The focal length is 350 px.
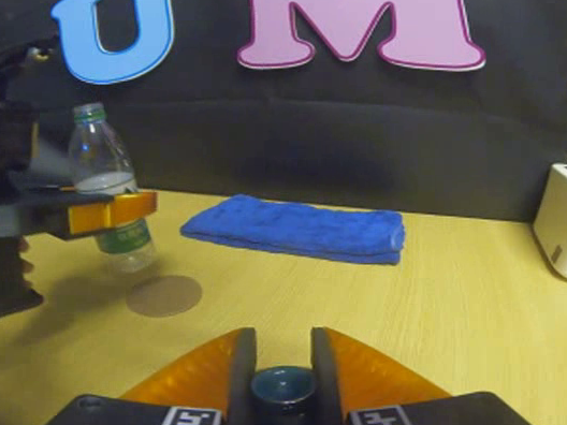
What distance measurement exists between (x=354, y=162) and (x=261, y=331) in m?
0.35

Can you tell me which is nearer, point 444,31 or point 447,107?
point 444,31

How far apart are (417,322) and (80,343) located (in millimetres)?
395

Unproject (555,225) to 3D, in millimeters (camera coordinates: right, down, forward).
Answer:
(427, 25, 414)

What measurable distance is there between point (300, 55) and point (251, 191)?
0.31m

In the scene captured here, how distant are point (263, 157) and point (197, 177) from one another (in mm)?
161

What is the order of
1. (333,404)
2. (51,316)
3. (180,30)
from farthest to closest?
(180,30), (51,316), (333,404)

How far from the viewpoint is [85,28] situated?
0.52 metres

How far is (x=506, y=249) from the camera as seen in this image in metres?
0.47

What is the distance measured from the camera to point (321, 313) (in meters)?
0.38

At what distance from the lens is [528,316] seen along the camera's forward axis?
0.32m

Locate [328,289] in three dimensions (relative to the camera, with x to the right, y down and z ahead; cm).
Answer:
(5.7, 11.2, 42.6)

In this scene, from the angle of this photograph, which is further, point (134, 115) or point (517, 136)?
point (134, 115)

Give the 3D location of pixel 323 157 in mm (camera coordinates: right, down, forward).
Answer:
(69, -108, 579)

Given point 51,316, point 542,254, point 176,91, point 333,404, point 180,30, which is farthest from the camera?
point 176,91

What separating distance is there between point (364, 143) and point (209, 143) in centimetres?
28.3

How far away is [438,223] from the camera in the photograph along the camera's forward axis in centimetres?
56.4

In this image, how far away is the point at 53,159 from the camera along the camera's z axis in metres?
0.74

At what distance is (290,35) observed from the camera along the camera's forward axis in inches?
18.39

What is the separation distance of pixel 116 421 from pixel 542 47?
621mm

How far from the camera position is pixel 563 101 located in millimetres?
381

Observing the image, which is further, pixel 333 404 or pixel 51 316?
pixel 51 316

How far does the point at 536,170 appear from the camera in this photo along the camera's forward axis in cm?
46.7
